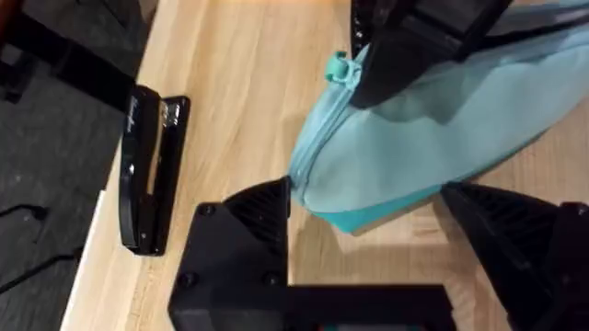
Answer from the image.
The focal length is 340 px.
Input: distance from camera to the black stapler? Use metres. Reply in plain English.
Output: Looking through the camera, the black stapler is about 0.354 m away.
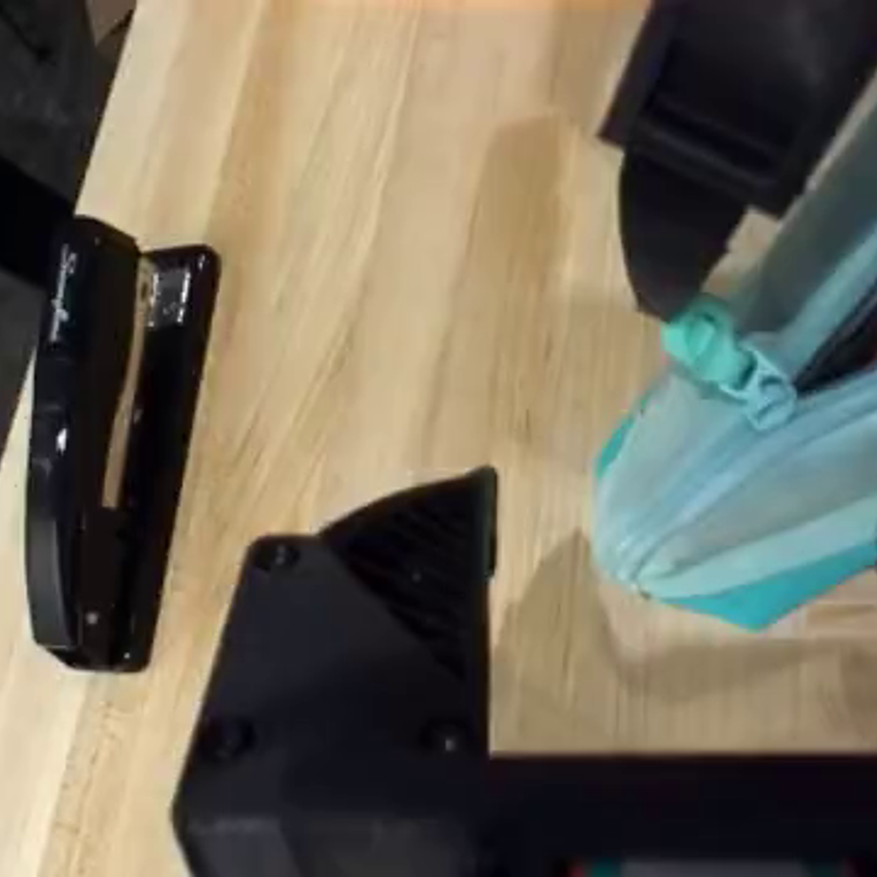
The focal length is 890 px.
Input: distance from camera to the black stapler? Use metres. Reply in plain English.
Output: Looking through the camera, the black stapler is about 0.353 m away.
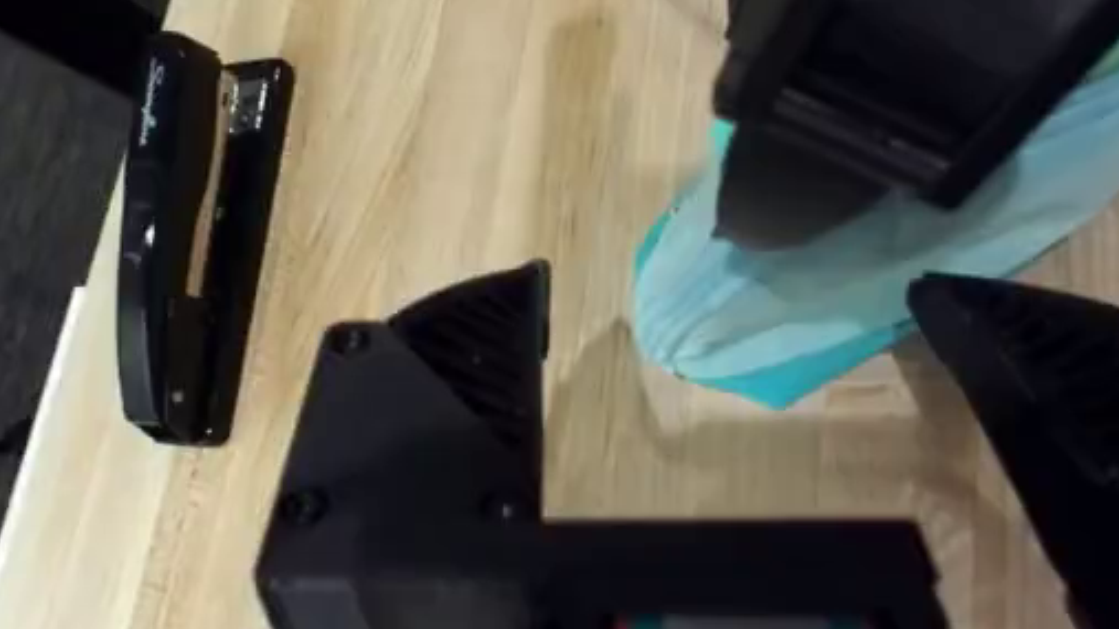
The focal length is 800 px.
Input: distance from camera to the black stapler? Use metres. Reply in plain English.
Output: Looking through the camera, the black stapler is about 0.353 m away.
